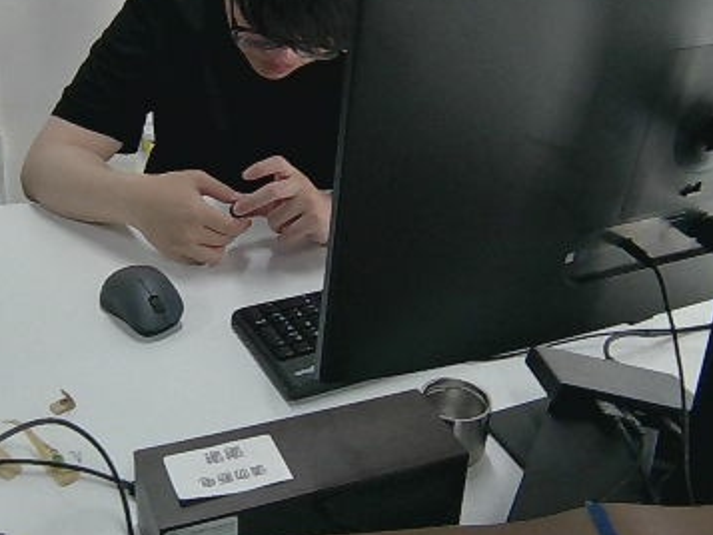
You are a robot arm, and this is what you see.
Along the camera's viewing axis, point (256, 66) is 45.3 in out.
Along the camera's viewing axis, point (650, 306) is 28.4 in out.
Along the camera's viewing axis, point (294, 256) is 41.3 in out.
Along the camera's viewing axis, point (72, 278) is 38.4 in out.
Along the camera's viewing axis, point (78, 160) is 42.9 in out.
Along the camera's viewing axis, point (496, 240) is 24.0 in out.
